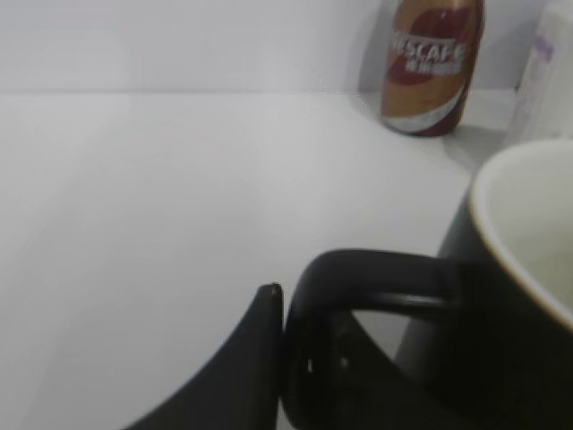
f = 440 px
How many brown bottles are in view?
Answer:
There is one brown bottle in view.
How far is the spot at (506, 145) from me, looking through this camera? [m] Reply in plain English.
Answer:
Somewhere near 0.256 m.
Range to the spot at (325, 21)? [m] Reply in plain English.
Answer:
Somewhere near 0.335 m.
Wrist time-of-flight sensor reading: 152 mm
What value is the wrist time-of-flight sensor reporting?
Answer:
152 mm
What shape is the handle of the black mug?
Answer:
The handle is a curved loop.
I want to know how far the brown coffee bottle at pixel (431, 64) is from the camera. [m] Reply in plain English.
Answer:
Roughly 0.268 m.
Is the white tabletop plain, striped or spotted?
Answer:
Plain
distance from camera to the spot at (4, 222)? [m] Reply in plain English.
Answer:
Roughly 0.214 m.
